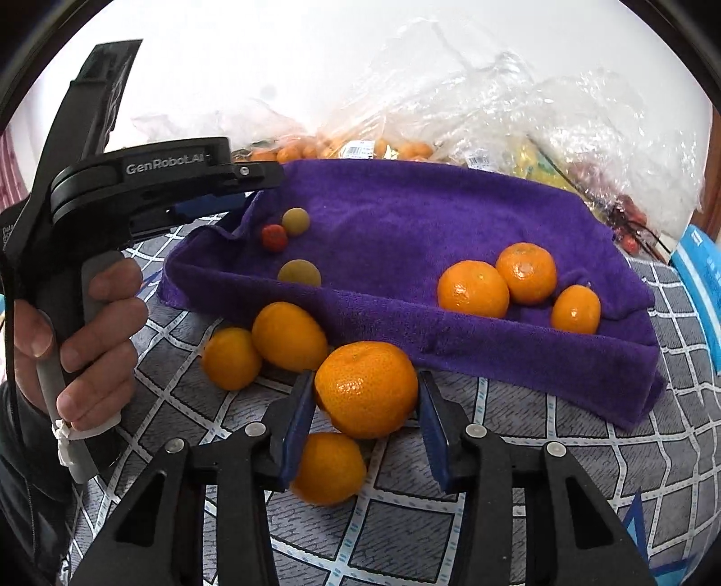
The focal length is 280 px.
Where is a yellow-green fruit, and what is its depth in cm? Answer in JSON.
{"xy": [295, 221], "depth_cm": 22.0}
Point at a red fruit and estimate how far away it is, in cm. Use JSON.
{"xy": [275, 238], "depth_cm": 20.4}
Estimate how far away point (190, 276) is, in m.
0.160
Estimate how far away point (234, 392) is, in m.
0.136
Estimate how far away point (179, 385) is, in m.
0.136
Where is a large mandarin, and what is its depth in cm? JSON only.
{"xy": [365, 390], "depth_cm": 9.9}
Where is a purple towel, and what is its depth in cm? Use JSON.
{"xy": [406, 253], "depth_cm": 20.3}
